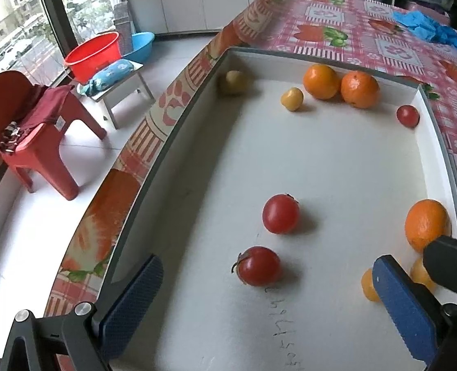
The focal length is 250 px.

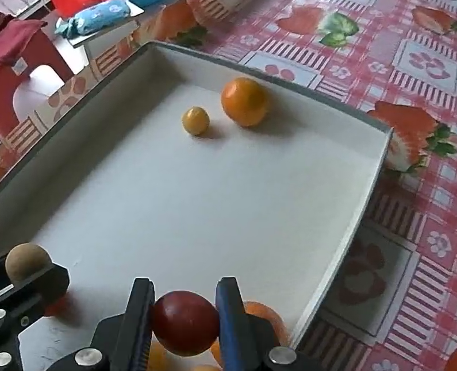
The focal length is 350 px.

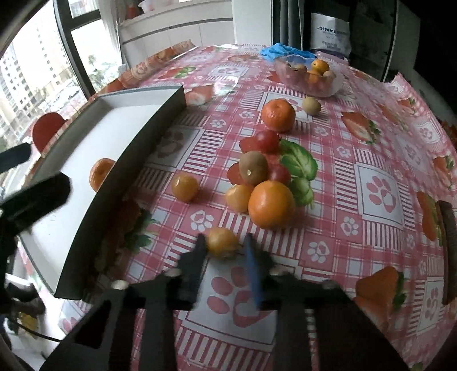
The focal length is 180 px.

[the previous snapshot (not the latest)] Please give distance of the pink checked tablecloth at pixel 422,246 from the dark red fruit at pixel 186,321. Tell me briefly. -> Around 172 mm.
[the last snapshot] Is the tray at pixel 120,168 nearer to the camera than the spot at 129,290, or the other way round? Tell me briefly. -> Going with the spot at 129,290.
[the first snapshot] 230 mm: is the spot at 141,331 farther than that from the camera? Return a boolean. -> false
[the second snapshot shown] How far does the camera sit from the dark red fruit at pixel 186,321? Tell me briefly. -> 107 mm from the camera.
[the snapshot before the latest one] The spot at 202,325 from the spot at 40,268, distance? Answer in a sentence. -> The distance is about 90 mm.
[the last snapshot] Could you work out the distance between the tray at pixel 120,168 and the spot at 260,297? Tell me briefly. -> approx 155 mm
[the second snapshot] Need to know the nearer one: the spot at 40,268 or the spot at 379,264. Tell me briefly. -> Closer: the spot at 40,268
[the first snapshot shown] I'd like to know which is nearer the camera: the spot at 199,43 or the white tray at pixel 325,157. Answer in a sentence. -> Pretty sure it's the white tray at pixel 325,157.
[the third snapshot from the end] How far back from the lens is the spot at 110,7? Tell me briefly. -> 1247 mm or so.
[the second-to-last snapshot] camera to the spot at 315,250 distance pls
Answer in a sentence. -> That's 207 mm.
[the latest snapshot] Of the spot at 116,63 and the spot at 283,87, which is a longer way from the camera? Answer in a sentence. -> That would be the spot at 116,63.
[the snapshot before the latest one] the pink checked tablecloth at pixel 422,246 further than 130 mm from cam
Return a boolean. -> true
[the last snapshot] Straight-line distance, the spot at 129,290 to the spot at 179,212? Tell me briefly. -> Best guess: 89 mm.
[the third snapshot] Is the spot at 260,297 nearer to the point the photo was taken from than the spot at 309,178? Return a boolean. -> true
